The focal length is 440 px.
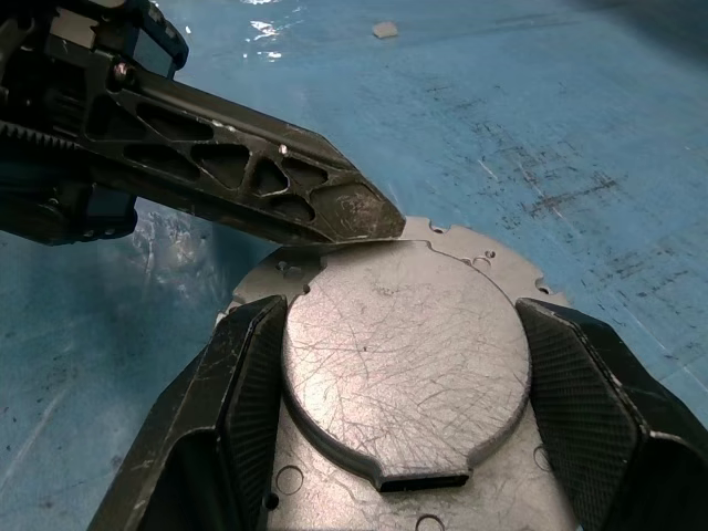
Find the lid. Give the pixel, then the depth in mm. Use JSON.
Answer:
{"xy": [403, 354], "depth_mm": 90}

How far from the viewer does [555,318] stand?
0.087m

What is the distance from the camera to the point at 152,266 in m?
0.162

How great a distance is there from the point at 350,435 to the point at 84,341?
0.353ft

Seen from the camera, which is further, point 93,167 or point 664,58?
point 664,58

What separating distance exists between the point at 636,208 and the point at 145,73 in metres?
0.211

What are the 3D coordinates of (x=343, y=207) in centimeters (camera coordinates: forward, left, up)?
(10.3, 0.1, 1.4)

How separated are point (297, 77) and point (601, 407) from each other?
0.248 metres

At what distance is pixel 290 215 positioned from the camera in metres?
0.101

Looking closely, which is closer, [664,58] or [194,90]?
[194,90]

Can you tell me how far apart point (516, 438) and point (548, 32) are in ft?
1.171

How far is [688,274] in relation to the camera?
17.8 cm

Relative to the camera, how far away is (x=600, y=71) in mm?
302

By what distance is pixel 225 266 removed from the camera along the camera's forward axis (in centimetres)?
16.4

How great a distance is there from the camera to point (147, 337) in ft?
0.470

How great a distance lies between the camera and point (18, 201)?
0.296ft

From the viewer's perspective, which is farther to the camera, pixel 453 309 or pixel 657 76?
pixel 657 76

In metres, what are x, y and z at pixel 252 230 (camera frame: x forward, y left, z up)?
(0.105, 0.023, 0.009)
